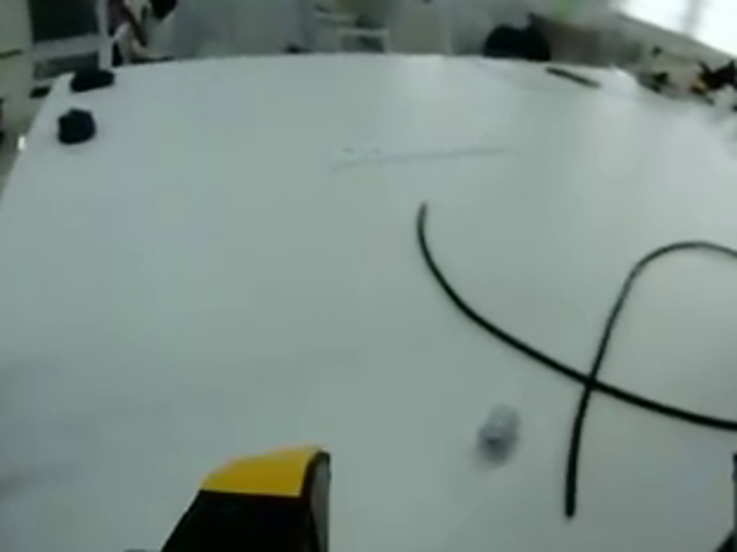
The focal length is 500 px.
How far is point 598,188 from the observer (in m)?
0.656

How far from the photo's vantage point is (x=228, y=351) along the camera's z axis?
361 millimetres

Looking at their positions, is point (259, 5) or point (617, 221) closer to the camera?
point (617, 221)

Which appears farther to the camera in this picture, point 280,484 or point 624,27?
point 624,27

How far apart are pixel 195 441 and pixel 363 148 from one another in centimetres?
48.6

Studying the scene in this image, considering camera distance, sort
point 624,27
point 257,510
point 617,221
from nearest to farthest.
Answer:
point 257,510 → point 617,221 → point 624,27

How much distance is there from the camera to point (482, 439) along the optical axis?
31.1 centimetres

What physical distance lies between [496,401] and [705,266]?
36.2 centimetres

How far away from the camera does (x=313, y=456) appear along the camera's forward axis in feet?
0.360

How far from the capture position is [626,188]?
66.7 cm

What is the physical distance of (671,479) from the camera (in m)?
0.275

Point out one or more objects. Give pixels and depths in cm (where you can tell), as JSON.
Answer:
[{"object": "cable", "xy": [598, 347]}, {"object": "gland", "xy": [501, 432], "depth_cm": 31.3}]

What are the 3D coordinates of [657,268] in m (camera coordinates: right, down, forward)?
(0.317, -0.004, 0.489)

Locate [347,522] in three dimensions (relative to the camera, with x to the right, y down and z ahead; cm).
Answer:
(-2.1, 13.7, 26.1)

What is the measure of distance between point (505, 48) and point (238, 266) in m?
1.495

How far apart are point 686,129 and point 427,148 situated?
80.1 centimetres

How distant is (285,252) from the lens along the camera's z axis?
0.469m

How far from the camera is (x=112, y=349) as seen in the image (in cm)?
34.8
